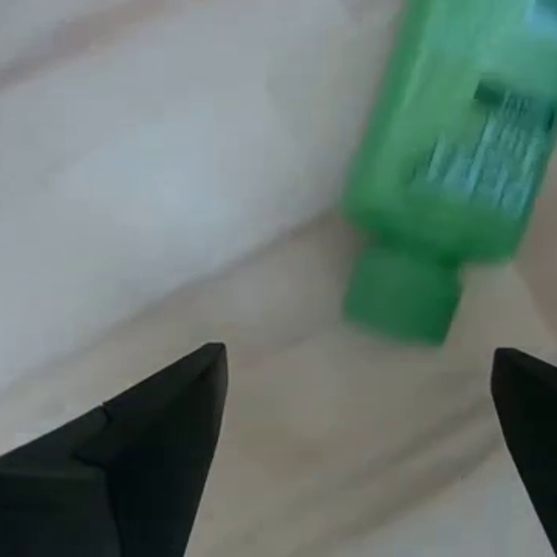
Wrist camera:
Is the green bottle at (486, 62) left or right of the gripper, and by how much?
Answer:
Right: 2.1 cm.
